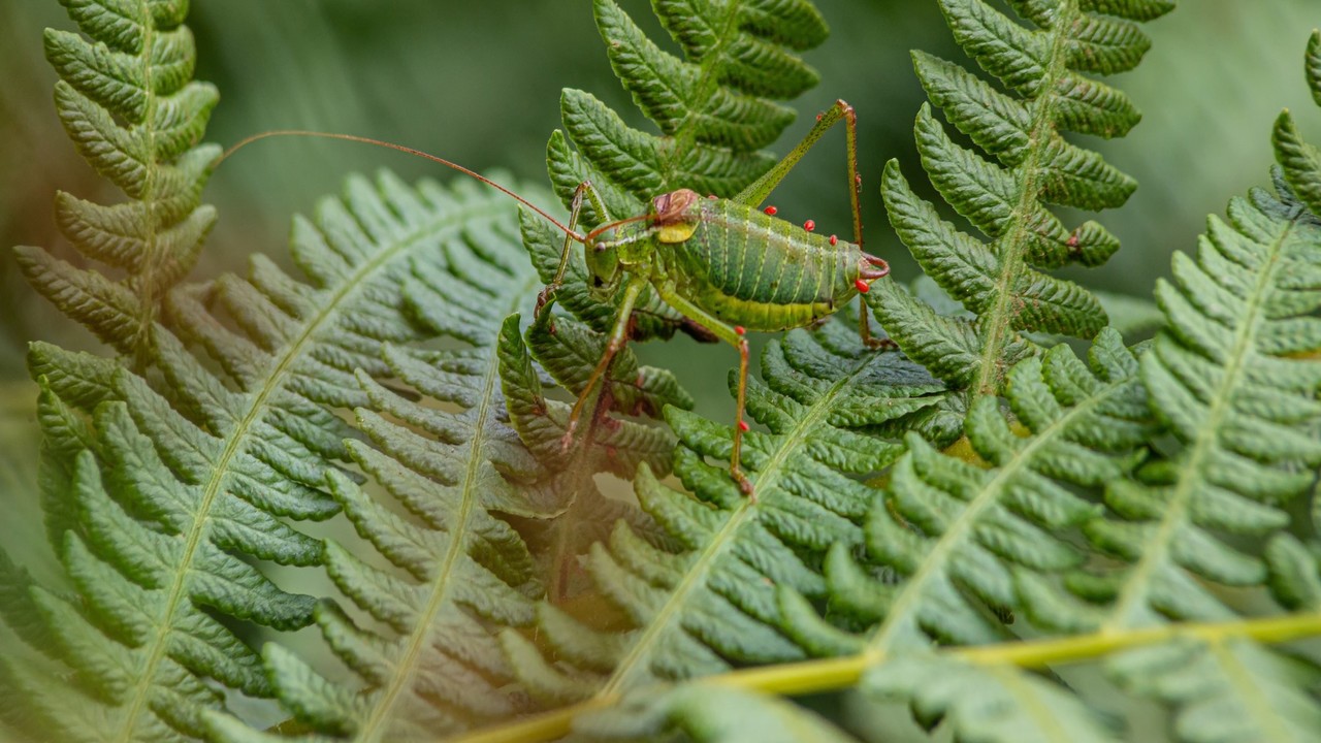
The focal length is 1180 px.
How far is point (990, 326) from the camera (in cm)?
9.3
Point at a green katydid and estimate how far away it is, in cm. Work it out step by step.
Location: (708, 259)
Endpoints: (222, 159), (882, 276)
Size in the image = sqrt((882 - 222)**2 + (276 - 159)**2) = 670 px
Physical size ~ 6.3 cm
Depth = focal length * physical size / size in the image = 1180 * 6.3 / 670 = 11.1 cm
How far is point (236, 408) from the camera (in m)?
0.089
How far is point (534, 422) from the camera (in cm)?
8.9
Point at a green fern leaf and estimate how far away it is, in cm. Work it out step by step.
Location: (442, 523)
Endpoints: (382, 738), (496, 222)
Size in the image = sqrt((496 - 382)**2 + (738 - 222)**2) = 528 px
Physical size ~ 3.6 cm
Depth = focal length * physical size / size in the image = 1180 * 3.6 / 528 = 8.0 cm
